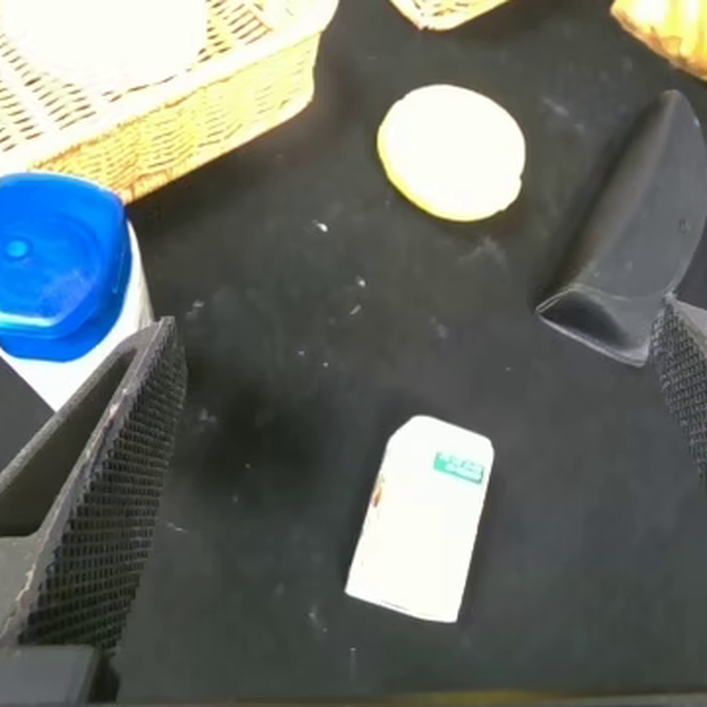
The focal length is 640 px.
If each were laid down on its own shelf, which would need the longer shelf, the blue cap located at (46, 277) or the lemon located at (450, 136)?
the lemon
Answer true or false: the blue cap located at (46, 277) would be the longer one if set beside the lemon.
false
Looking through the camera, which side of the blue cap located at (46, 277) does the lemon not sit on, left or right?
left
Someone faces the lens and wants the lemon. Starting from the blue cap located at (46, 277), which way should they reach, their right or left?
left
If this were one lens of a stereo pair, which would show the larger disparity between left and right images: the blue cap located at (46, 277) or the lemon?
the blue cap
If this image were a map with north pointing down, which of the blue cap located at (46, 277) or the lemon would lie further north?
the blue cap
